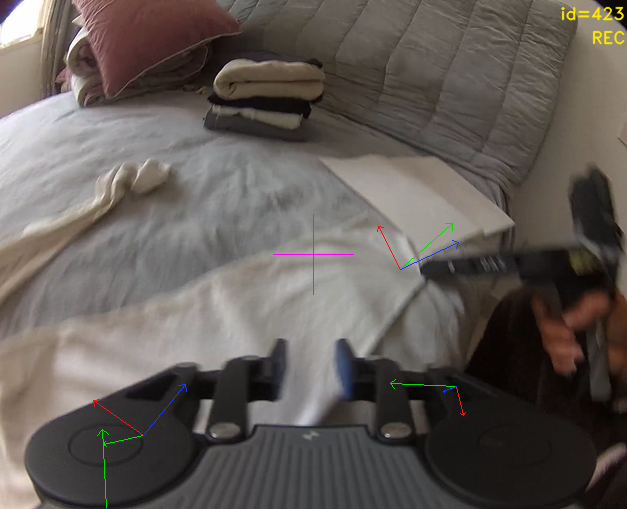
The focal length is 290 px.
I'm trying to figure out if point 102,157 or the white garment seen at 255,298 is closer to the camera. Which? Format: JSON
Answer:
{"estimate": "white garment seen at 255,298"}
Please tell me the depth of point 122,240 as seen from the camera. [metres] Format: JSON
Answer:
{"estimate_m": 0.23}
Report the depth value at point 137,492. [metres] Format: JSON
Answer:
{"estimate_m": 0.04}
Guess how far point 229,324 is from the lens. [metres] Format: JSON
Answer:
{"estimate_m": 0.20}
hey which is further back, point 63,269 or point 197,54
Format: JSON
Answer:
{"estimate": "point 197,54"}
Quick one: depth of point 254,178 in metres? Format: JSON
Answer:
{"estimate_m": 0.37}
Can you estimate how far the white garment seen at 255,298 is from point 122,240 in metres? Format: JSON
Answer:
{"estimate_m": 0.14}
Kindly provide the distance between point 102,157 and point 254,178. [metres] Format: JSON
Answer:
{"estimate_m": 0.26}
